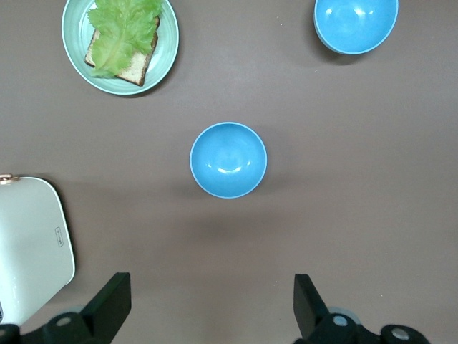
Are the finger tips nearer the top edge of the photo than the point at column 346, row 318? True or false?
True

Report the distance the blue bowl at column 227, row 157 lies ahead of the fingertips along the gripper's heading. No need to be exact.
14 in

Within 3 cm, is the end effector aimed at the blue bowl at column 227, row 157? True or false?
False

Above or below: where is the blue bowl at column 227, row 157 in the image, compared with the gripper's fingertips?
Above

